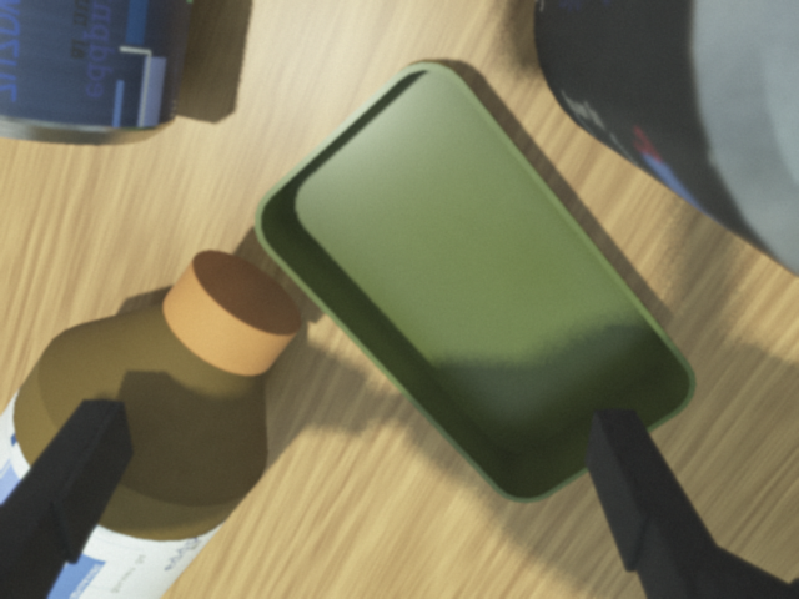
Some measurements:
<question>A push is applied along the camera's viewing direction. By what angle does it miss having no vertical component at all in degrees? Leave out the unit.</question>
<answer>69</answer>
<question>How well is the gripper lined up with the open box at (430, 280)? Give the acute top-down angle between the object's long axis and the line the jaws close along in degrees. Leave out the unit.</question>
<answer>47</answer>
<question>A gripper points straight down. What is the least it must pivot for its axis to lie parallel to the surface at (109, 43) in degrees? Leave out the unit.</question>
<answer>35</answer>
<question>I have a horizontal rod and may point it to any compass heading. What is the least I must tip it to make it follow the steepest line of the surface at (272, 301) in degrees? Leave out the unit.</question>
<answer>90</answer>
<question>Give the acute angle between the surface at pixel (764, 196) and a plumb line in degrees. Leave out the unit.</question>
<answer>45</answer>
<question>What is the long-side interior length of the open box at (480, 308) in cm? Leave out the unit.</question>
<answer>10.8</answer>
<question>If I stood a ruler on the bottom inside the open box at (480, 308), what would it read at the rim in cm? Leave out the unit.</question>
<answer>2.3</answer>
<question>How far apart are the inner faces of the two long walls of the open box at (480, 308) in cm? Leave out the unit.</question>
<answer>5.8</answer>
